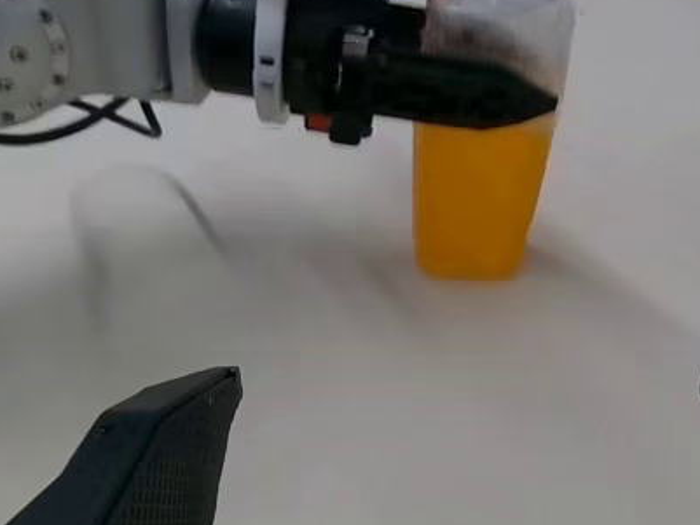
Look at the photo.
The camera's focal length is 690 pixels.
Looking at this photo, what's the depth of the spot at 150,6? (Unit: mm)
288 millimetres.
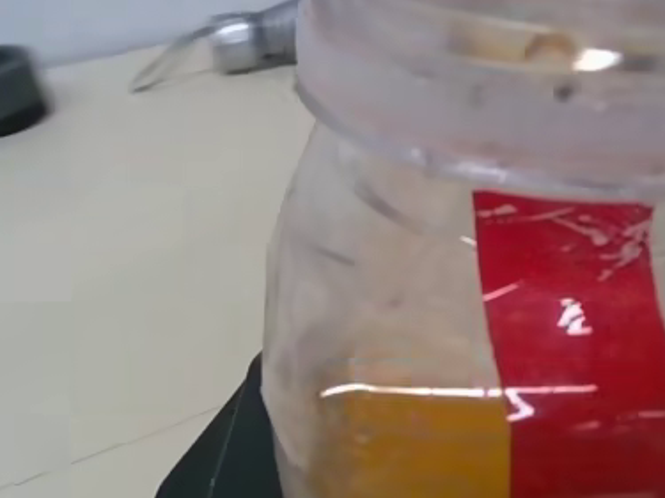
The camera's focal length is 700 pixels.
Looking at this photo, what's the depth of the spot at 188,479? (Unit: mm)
69 millimetres.
